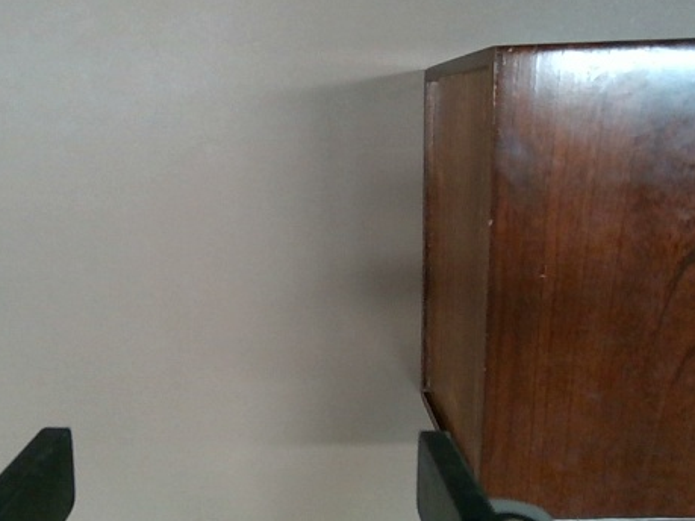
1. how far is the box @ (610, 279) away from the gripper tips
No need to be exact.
About 33 centimeters.
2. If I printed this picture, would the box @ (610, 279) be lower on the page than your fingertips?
No.
